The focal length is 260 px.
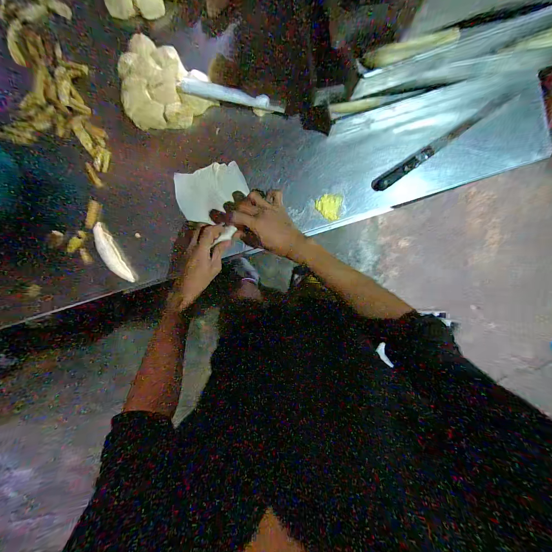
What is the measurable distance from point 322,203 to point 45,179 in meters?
0.533

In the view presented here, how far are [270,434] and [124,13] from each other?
792mm

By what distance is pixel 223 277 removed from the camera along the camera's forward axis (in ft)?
1.677

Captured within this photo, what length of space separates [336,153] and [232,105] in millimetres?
221

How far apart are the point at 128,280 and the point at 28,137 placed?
0.308m

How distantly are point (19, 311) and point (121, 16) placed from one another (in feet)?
1.790

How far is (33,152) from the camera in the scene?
0.477 metres

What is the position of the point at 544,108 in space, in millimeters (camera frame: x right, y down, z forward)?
(437, -272, 422)

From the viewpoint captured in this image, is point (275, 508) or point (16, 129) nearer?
point (275, 508)

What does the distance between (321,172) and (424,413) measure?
0.430 m

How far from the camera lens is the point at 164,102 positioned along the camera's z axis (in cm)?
48.2

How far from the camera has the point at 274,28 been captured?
429 millimetres

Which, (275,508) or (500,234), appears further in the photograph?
(500,234)

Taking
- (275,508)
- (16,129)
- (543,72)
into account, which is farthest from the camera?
(16,129)

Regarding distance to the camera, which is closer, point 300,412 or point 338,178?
point 300,412

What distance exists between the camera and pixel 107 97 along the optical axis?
19.40 inches

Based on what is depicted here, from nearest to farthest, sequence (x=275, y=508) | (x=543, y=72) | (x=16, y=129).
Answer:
1. (x=275, y=508)
2. (x=543, y=72)
3. (x=16, y=129)

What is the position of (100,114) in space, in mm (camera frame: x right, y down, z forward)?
(-340, -312, 501)

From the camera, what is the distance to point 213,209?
52.2 centimetres

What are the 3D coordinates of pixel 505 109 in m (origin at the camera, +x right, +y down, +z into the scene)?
(0.400, -0.290, 0.451)

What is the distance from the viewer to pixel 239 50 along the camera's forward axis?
1.500 ft

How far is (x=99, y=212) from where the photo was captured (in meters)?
0.524

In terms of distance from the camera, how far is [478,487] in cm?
26.5
